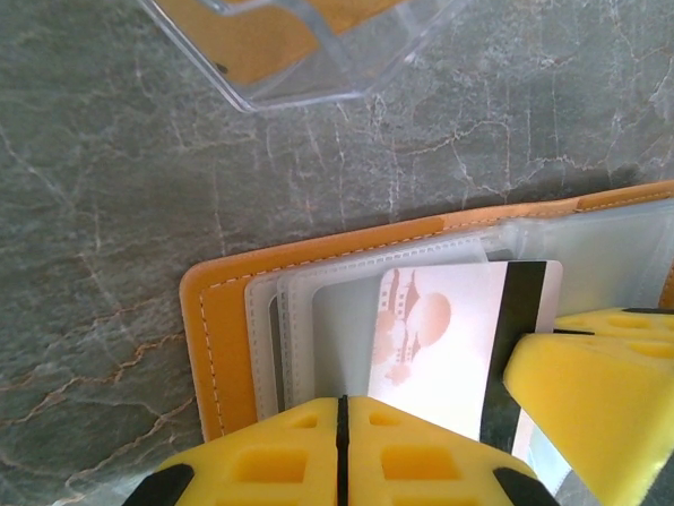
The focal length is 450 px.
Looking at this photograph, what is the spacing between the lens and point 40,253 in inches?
2.61

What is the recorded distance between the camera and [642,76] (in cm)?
12.4

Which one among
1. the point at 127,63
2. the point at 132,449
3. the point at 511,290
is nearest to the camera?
the point at 127,63

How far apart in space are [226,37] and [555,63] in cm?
8.0

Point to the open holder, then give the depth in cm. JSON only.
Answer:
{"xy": [212, 343], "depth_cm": 8.0}

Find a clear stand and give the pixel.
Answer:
[309,60]

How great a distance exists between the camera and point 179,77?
68mm

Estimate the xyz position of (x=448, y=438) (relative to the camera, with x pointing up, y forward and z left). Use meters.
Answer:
(-0.030, 0.071, -0.018)

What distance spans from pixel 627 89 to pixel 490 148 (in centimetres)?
5.3

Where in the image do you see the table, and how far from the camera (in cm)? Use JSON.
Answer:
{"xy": [94, 207], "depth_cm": 6.8}

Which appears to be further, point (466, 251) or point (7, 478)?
point (466, 251)

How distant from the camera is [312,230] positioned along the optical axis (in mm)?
88

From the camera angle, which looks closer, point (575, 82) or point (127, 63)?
point (127, 63)

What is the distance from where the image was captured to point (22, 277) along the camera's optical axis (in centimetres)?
6.6

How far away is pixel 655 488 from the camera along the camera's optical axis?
87mm

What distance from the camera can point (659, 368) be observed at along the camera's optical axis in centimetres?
8.8

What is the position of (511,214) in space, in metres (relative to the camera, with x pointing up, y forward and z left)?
(0.010, 0.111, -0.044)

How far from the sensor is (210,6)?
66mm

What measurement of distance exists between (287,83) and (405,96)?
2.5 cm

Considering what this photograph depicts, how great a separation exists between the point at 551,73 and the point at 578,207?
0.122 feet
